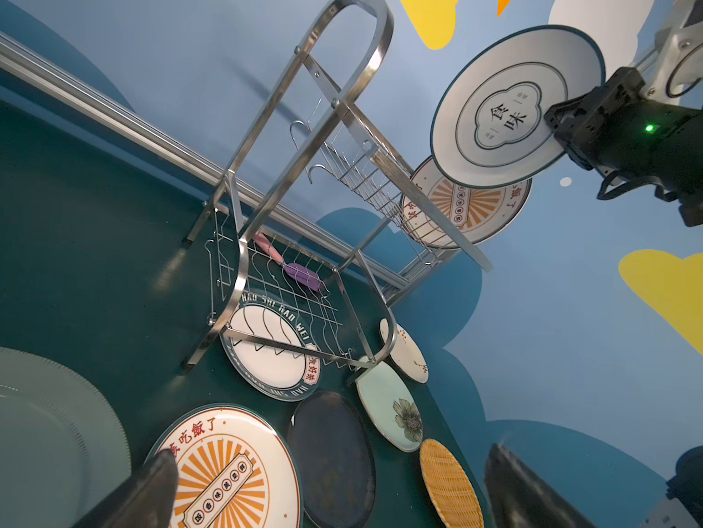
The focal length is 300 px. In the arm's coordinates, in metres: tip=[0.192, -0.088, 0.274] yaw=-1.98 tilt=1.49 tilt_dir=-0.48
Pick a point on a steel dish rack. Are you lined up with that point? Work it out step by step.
Steel dish rack: pixel (245, 272)
Going straight down, the gripper lands: below the image
Gap right in the image ≈ -0.018 m
Gap up in the image ≈ 0.243 m
Image right, in the arm's axes = (cos(yaw), sin(yaw)) = (cos(-1.98), sin(-1.98)) = (-0.398, -0.917)
Image up, in the arm's axes = (-sin(yaw), cos(yaw)) = (0.917, -0.398)
Move = gap right · image right + gap up · image up = -0.018 · (-0.398, -0.917) + 0.243 · (0.917, -0.398) = (0.230, -0.080) m
New position = tip + move = (0.192, -0.088) + (0.230, -0.080) = (0.422, -0.168) m
Distance to move = √(0.230² + (-0.080)²) = 0.244 m
Lined up (within 0.02 m)? 0.244 ≥ 0.02, so no
